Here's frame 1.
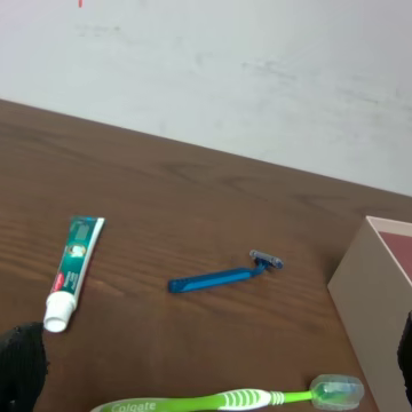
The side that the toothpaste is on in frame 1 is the left.
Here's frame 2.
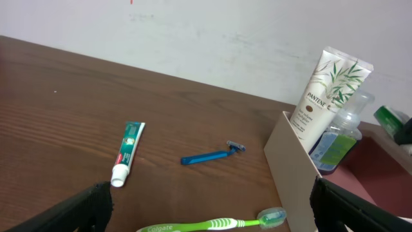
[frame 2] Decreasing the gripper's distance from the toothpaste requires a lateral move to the left.
